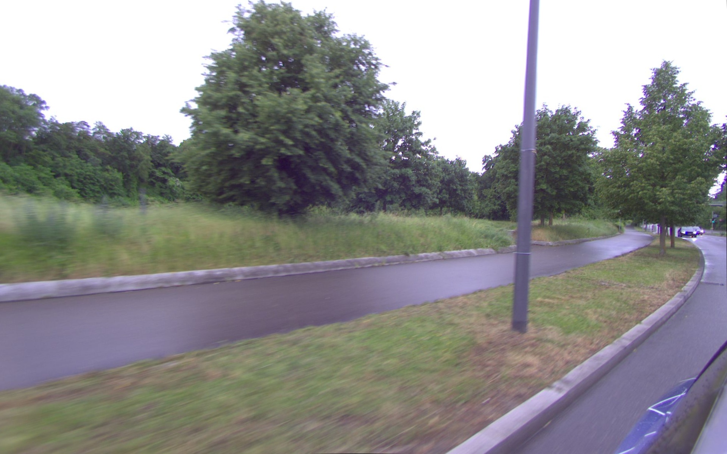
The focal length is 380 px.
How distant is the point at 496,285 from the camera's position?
7818 mm

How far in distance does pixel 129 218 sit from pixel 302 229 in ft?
13.6

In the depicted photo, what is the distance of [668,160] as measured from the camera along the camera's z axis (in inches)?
609

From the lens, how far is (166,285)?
22.3 ft

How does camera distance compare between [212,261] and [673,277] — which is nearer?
[212,261]

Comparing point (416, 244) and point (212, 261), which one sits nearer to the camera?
point (212, 261)

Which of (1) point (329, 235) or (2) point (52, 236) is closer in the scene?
(2) point (52, 236)

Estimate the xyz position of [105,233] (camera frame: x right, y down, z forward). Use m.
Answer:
(-4.99, 0.20, 7.42)

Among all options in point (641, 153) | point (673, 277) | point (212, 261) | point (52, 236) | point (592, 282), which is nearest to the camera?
point (52, 236)

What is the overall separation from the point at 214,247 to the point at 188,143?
2.95 meters

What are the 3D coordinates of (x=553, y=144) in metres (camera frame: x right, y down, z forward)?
(14.33, -5.55, 27.69)

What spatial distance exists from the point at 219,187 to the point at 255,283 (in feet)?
16.1

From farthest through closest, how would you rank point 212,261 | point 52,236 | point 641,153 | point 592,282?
point 641,153
point 592,282
point 212,261
point 52,236

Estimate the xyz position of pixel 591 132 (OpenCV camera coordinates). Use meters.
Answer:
(14.29, -5.32, 23.04)

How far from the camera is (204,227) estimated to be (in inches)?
354

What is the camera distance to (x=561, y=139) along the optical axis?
24371 millimetres

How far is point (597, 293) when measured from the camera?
7.39m

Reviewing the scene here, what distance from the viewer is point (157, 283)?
22.1ft

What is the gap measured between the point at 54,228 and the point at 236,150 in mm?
3953

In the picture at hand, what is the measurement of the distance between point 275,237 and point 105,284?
13.1 ft

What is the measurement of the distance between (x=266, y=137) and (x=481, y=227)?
10.7 metres

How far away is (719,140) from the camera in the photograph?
15.6 meters

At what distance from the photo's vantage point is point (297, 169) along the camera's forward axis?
35.0ft
